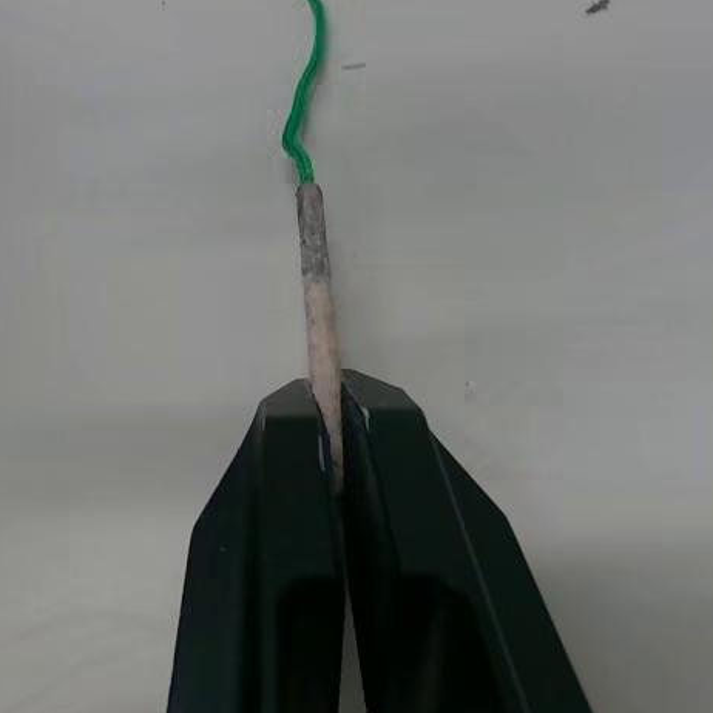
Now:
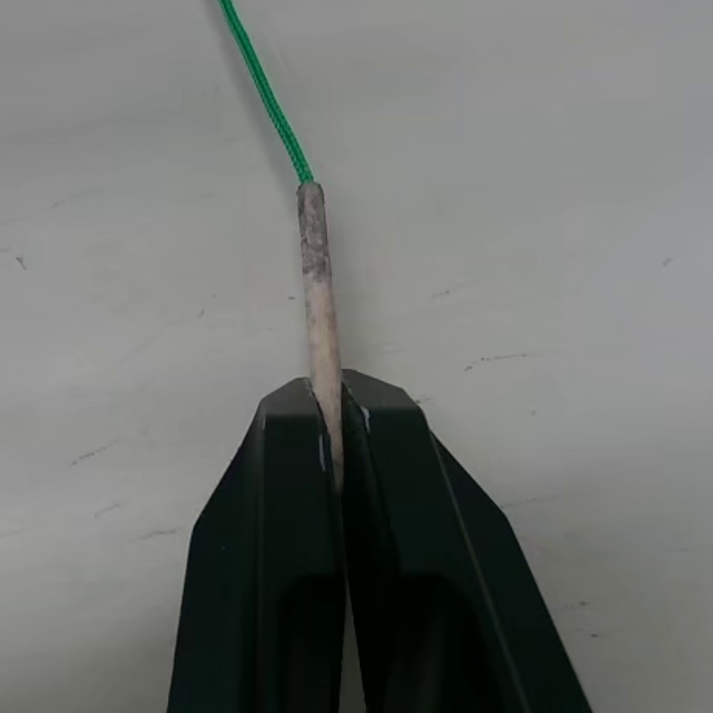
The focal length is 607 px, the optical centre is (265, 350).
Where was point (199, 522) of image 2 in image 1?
on the gripper
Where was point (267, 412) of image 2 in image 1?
on the gripper
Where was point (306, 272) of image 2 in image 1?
moved
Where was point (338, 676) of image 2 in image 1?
on the gripper
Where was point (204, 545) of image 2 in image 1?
on the gripper
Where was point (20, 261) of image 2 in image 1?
hidden
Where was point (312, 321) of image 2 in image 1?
moved
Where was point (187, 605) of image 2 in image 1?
on the gripper
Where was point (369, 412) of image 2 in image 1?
on the gripper
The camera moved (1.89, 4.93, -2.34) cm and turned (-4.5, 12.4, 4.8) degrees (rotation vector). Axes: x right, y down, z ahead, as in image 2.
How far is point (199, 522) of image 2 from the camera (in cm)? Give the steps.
In image 1: it moves with the camera, so can't triangulate
Estimated depth ≈ 6.9 cm
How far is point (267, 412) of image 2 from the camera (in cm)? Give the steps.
In image 1: it moves with the camera, so can't triangulate
Estimated depth ≈ 7.7 cm
